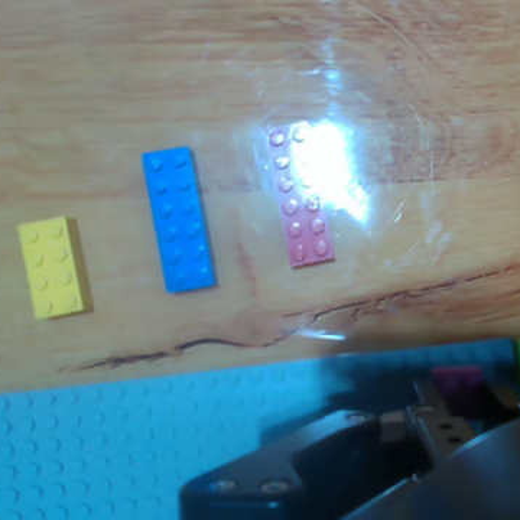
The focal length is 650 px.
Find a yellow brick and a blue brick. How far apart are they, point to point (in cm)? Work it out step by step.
Yellow brick: at (57, 279), depth ≈ 22.1 cm
Blue brick: at (182, 237), depth ≈ 22.4 cm
Difference across the image ≈ 4.4 cm
Depth difference = 22.4 − 22.1 = 0.3 cm
Total distance = √(difference across the image² + depth difference²) = √(4.4² + 0.3²) = 4.4 cm
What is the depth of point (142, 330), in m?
0.233
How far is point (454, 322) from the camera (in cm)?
23.8
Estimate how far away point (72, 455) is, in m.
0.231
